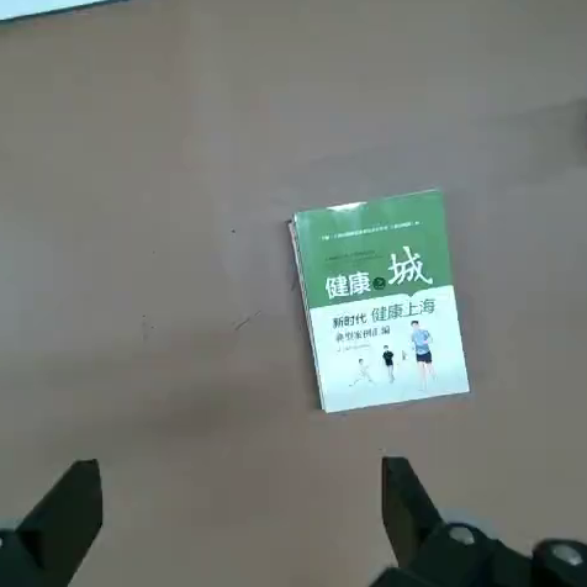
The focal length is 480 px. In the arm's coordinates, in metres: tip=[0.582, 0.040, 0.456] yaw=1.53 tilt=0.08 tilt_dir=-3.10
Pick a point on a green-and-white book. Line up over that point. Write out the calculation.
Green-and-white book: pixel (381, 302)
Where the gripper would land: (268, 322)
Error right in the image ≈ 0.133 m
Error up in the image ≈ 0.026 m
Image right, in the arm's axes = (cos(yaw), sin(yaw)) = (cos(1.53), sin(1.53)) = (0.041, 0.999)
Image up, in the arm's axes = (-sin(yaw), cos(yaw)) = (-0.999, 0.041)
Move = error right × image right + error up × image up = 0.133 × (0.041, 0.999) + 0.026 × (-0.999, 0.041) = (-0.021, 0.134) m
New position = tip + move = (0.582, 0.040) + (-0.021, 0.134) = (0.561, 0.174) m
Length of the move = √((-0.021)² + 0.134²) = 0.136 m
Lined up before moving (within 0.02 m)? 0.136 ≥ 0.02, so no
